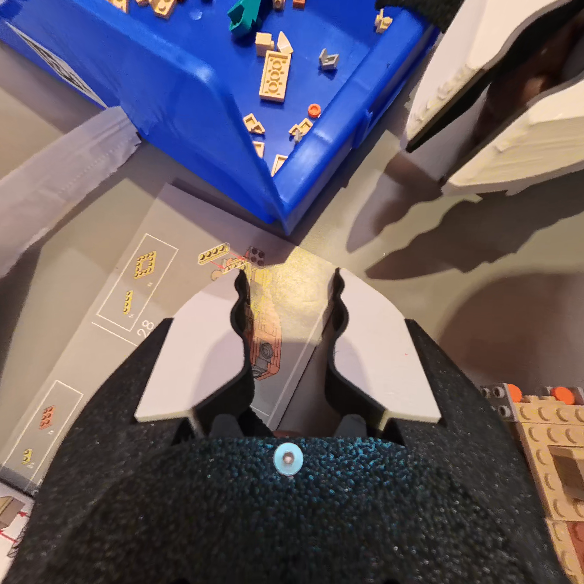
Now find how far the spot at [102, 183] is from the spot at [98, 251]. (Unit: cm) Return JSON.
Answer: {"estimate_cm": 4.4}
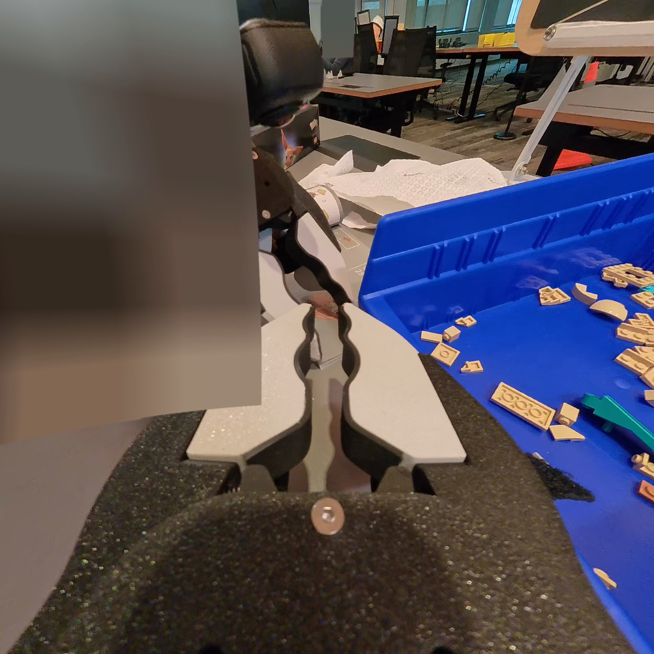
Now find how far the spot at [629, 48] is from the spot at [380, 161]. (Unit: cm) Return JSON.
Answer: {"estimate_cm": 32.8}
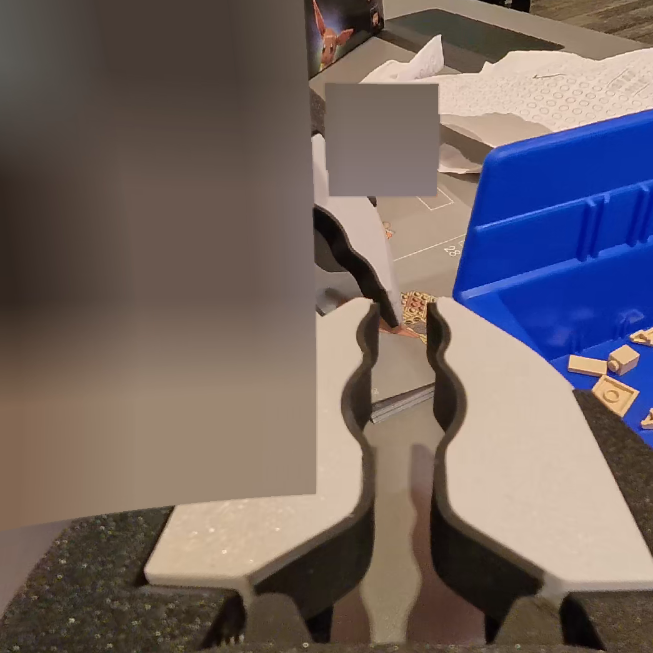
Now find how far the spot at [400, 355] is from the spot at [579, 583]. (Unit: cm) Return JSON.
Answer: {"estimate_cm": 17.9}
